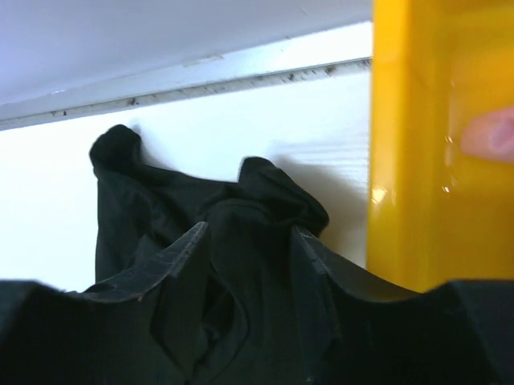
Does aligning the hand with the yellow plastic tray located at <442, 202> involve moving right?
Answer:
Yes
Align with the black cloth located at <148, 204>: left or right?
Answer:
Left
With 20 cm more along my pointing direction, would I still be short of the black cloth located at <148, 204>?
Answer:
No
